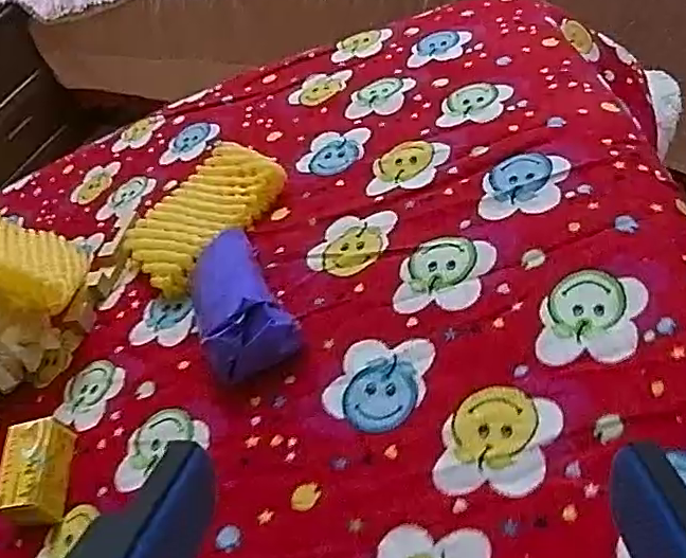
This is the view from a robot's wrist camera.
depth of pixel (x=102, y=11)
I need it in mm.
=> 1390
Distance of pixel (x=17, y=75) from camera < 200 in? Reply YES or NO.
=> YES
